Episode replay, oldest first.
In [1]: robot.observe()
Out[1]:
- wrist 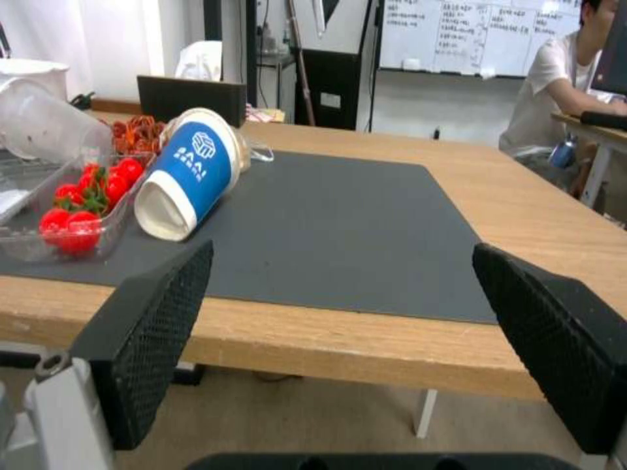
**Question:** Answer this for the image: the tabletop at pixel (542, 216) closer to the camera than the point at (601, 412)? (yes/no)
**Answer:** No

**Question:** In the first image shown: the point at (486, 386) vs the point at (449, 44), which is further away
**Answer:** The point at (449, 44)

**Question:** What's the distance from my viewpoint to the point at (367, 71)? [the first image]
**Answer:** Roughly 2.641 m

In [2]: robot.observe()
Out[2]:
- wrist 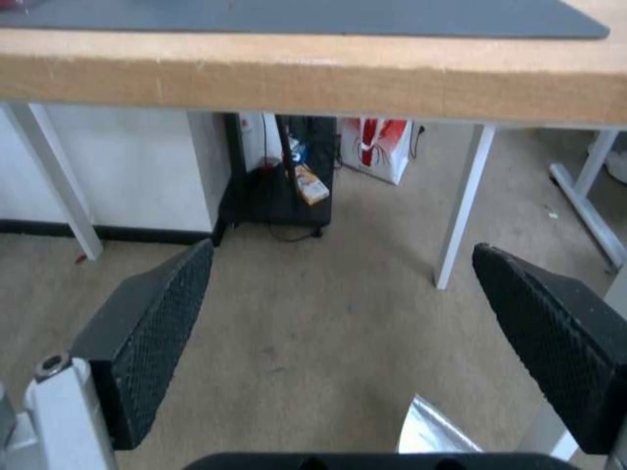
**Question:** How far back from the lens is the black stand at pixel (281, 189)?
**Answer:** Roughly 1.250 m

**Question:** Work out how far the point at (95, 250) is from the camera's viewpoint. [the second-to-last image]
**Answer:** Roughly 0.286 m

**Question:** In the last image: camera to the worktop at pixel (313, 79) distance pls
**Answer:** Roughly 0.168 m

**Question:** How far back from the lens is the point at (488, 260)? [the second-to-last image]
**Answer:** Roughly 0.110 m

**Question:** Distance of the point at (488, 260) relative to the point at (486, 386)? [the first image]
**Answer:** Roughly 0.155 m

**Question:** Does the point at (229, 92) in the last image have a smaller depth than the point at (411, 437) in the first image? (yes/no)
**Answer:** Yes

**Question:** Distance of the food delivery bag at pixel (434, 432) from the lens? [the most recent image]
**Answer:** Roughly 0.495 m

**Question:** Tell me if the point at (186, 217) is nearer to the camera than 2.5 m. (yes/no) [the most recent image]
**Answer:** Yes

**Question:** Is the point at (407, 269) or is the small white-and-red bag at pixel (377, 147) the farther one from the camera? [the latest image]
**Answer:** The small white-and-red bag at pixel (377, 147)

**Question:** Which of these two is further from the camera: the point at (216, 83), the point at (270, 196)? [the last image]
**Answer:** The point at (270, 196)

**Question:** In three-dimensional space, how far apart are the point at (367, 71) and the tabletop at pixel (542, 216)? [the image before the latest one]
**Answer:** Roughly 2.411 m

